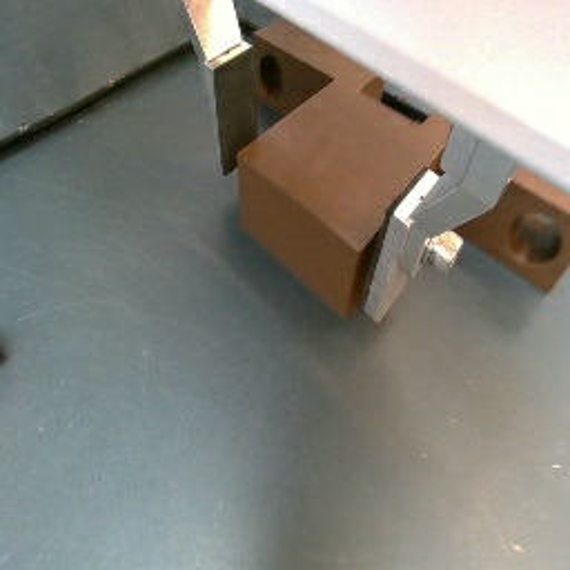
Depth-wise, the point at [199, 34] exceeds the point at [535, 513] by 0.031 m.
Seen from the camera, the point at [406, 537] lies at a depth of 0.102 m.
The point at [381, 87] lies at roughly 0.191 m from the camera.
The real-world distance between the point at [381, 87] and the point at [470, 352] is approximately 0.118 m.
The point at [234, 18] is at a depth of 0.147 m.
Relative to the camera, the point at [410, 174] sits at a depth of 0.139 m.
